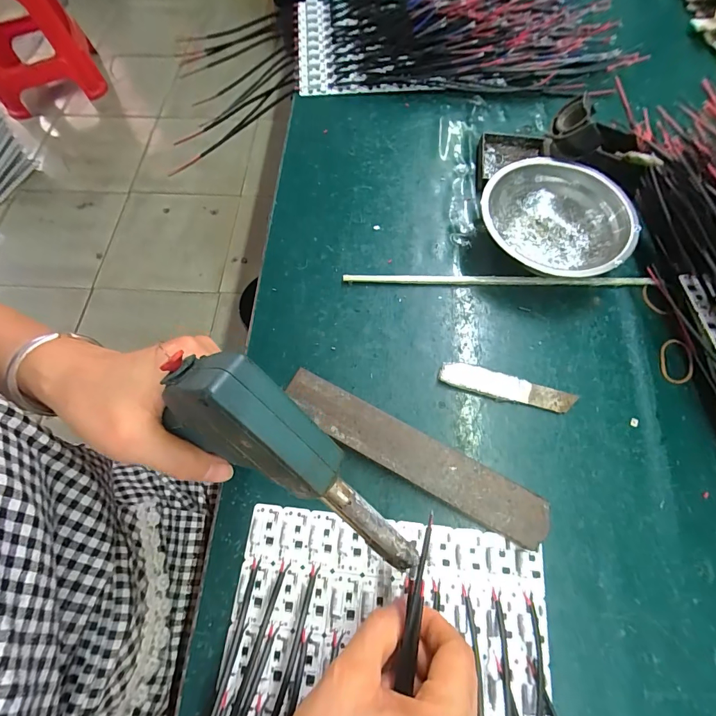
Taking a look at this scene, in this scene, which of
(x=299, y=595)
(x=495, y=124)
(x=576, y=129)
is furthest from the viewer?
(x=495, y=124)

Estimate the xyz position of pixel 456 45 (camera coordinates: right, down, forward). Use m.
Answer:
(0.109, -0.346, 0.412)

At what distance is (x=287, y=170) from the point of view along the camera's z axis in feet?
1.281

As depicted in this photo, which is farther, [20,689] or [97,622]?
[97,622]

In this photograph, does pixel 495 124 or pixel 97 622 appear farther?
pixel 495 124

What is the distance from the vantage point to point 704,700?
0.226 metres

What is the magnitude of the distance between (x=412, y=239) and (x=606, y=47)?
14.11 inches

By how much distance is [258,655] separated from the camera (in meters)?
0.235

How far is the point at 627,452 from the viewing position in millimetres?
281

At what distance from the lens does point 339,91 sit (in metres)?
0.431

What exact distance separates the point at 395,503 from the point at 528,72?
48.9cm

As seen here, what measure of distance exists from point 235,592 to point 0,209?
155.1cm

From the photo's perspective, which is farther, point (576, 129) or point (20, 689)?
point (576, 129)

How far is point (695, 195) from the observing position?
0.309 metres

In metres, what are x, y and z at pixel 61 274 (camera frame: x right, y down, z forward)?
(-0.921, -0.259, 1.182)

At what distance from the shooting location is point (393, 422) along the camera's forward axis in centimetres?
27.5

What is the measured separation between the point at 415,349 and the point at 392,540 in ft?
0.492

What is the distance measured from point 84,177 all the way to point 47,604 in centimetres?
147.6

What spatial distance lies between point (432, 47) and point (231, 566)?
0.545 metres

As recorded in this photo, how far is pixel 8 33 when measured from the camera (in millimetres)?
1285

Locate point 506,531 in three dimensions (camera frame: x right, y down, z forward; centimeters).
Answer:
(9.7, 11.3, 24.9)

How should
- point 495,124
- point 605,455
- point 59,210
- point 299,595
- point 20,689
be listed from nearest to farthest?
point 20,689 → point 299,595 → point 605,455 → point 495,124 → point 59,210

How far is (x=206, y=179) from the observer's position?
47.66 inches
